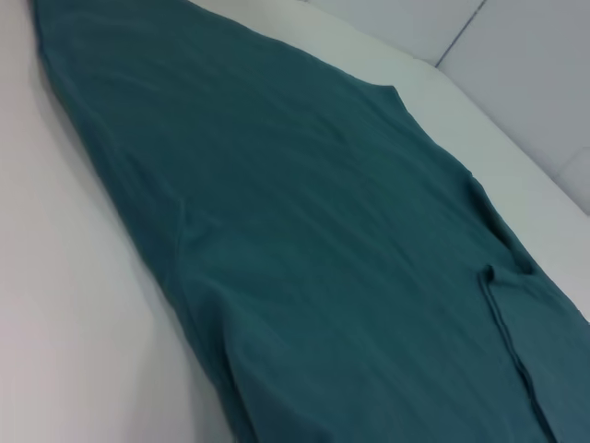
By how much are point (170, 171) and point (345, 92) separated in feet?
1.358

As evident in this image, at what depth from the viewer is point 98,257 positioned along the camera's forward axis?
28.8cm

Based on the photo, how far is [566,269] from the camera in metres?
0.679

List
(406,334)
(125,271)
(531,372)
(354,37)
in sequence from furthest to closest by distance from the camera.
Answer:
(354,37)
(531,372)
(406,334)
(125,271)

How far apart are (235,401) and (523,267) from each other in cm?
40.2

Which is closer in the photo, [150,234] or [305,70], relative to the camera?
[150,234]

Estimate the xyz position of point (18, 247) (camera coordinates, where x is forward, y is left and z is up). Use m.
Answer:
(0.265, 0.126, -0.011)

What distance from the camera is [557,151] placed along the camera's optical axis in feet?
3.442

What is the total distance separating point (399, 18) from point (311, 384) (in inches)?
40.20

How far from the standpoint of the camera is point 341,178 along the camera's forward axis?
0.520m

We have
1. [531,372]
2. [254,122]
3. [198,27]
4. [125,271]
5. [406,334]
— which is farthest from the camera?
[198,27]

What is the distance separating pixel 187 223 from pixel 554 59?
979mm

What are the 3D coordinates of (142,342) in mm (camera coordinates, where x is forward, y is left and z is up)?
(263, 68, -55)

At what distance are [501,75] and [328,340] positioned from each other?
1005mm

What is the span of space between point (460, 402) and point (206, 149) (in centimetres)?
24.8

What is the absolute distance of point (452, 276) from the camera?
483 mm

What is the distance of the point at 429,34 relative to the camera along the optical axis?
1208mm

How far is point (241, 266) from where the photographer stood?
1.097 feet

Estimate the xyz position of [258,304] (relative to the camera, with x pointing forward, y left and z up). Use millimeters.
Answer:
(314, 17, -44)

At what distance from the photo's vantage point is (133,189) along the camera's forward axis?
0.333 m

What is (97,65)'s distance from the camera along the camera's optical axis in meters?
0.430

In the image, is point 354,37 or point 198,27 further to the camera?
point 354,37

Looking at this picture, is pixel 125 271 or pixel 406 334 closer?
pixel 125 271
